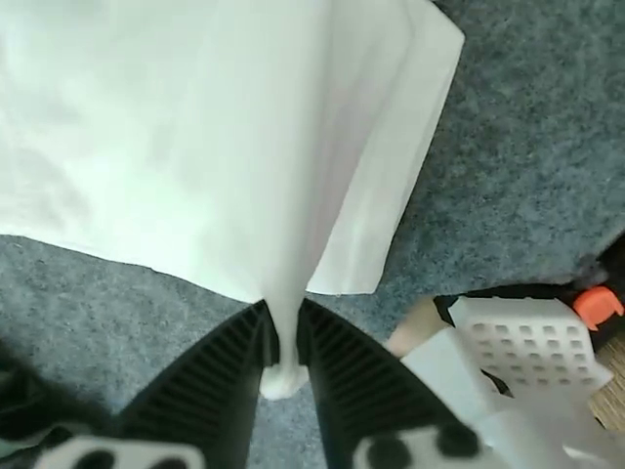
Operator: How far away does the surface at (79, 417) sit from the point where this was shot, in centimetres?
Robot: 21.9 cm
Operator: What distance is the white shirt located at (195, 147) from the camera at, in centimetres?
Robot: 16.0 cm
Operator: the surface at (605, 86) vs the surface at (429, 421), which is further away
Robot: The surface at (605, 86)
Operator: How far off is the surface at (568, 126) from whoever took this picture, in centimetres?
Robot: 17.3 cm
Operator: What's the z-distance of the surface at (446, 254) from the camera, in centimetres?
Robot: 19.5 cm
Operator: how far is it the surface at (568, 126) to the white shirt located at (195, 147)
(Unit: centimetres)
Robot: 14.4 cm
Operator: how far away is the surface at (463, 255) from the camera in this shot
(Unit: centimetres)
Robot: 19.5 cm
